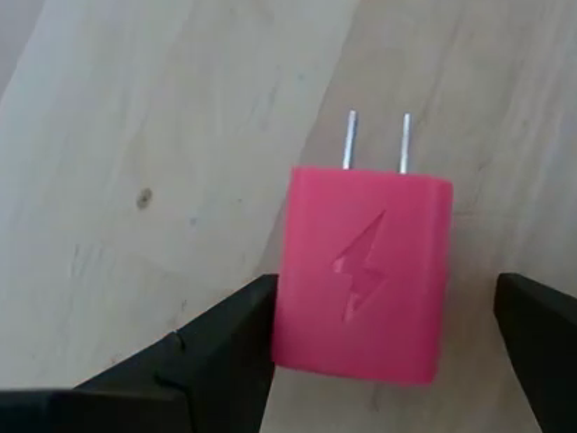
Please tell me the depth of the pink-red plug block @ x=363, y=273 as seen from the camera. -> 81mm.
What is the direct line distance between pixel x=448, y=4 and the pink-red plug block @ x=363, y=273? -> 82mm.
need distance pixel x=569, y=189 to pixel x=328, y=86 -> 68mm.
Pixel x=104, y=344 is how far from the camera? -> 129mm.
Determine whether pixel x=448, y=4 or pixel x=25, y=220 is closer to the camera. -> Pixel x=448, y=4.
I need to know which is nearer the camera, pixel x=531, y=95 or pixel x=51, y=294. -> Pixel x=531, y=95.
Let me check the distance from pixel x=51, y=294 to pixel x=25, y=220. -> 23mm.
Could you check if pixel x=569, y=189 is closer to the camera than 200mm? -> Yes.
